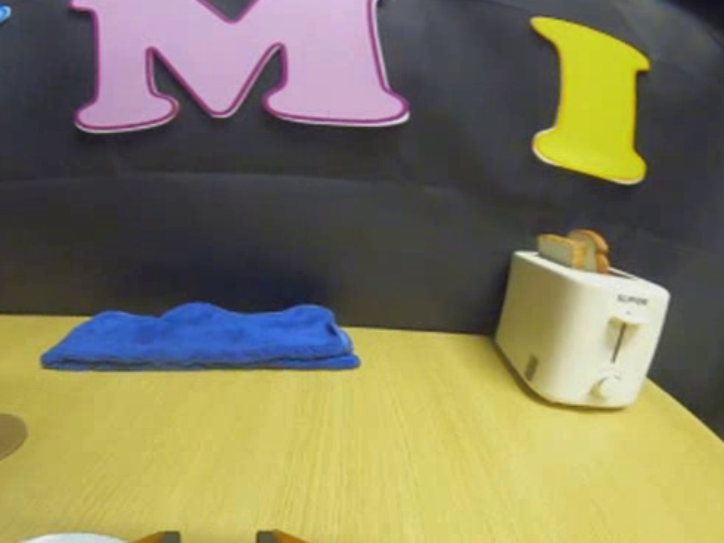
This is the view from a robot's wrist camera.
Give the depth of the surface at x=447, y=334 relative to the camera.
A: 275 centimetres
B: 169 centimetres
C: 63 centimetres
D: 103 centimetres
C: 63 centimetres
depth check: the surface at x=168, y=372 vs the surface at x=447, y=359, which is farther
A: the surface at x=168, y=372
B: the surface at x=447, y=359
B: the surface at x=447, y=359
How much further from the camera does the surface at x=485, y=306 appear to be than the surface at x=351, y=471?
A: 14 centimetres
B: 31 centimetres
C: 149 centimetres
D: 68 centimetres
B: 31 centimetres
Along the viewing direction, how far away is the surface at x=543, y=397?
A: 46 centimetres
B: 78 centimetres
A: 46 centimetres
